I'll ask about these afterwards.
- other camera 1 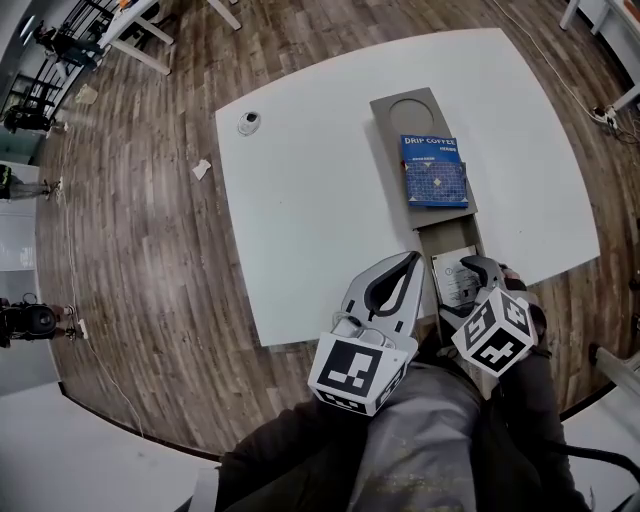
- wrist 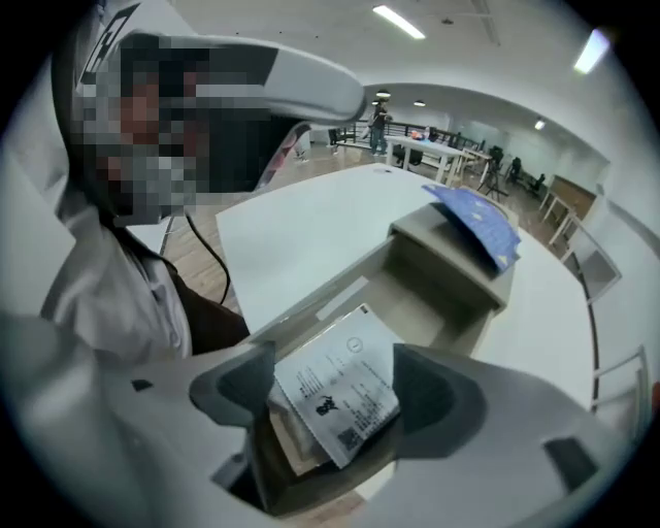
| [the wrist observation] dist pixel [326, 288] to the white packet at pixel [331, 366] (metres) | 0.066 |
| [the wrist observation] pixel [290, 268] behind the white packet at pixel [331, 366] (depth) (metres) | 0.076 |
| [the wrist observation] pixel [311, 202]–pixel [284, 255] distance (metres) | 0.160 |
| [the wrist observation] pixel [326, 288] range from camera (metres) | 0.113 |
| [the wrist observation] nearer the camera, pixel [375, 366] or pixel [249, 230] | pixel [375, 366] |
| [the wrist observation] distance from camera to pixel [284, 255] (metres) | 0.208 |
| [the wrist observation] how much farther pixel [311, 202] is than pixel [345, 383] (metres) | 0.205 |
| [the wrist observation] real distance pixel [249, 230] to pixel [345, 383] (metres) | 0.268 |
